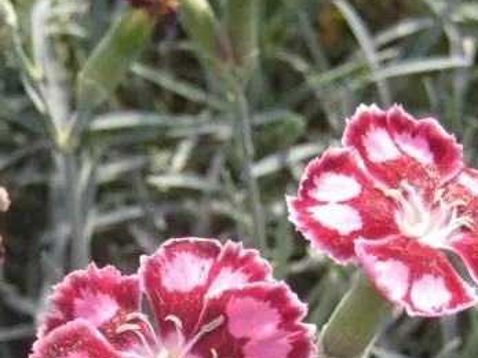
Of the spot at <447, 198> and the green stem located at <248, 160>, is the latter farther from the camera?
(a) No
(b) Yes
b
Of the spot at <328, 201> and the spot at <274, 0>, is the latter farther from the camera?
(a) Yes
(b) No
a
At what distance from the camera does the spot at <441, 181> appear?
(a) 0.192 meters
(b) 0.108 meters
a
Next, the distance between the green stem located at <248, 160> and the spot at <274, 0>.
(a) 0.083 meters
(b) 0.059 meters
a
